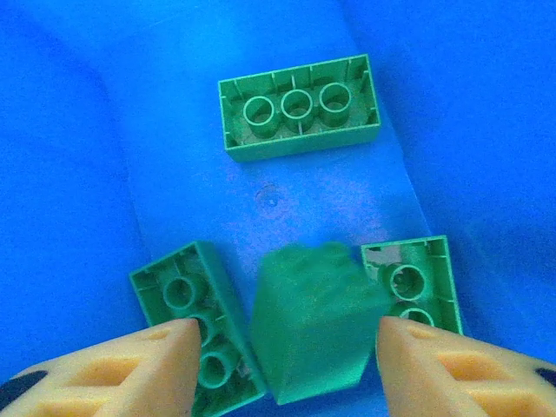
Which object has less sideways clearance from the picture's left border, the small green plastic brick @ (317,106) or the green lego @ (412,268)?
the small green plastic brick
In a left-right mirrored copy of the photo, which side of the small green plastic brick @ (317,106) is the green lego @ (412,268) on, left or right?
left
